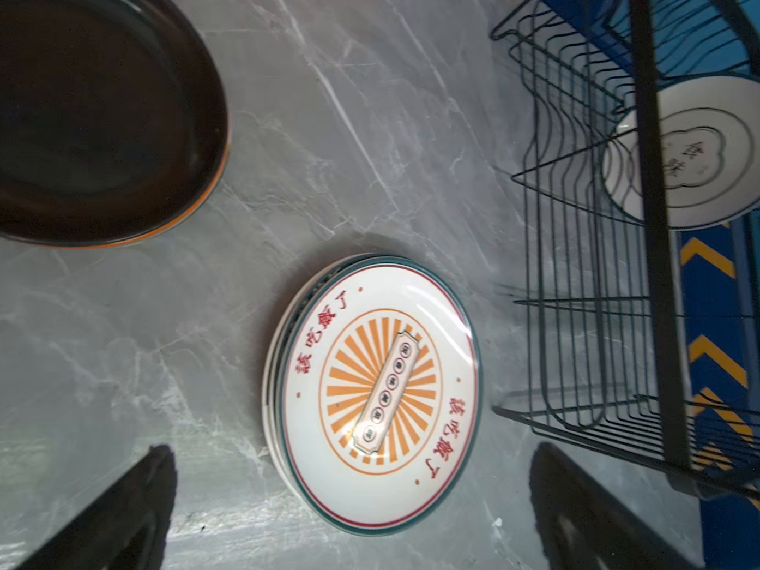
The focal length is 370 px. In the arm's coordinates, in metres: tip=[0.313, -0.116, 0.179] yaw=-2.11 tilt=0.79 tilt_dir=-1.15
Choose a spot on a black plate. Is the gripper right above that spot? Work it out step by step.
Black plate: pixel (35, 102)
Where the gripper would land: (220, 378)
Error right in the image ≈ -0.100 m
Error up in the image ≈ 0.135 m
Image right, in the arm's axes = (cos(yaw), sin(yaw)) = (cos(-2.11), sin(-2.11)) = (-0.513, -0.858)
Image up, in the arm's axes = (-sin(yaw), cos(yaw)) = (0.858, -0.513)
Move = error right * image right + error up * image up = -0.100 * (-0.513, -0.858) + 0.135 * (0.858, -0.513) = (0.167, 0.017) m
Goal = tip + move = (0.313, -0.116) + (0.167, 0.017) = (0.480, -0.099) m
Distance to move = sqrt(0.167^2 + 0.017^2) = 0.168 m
Lined up (within 0.02 m)? 0.168 >= 0.02, so no
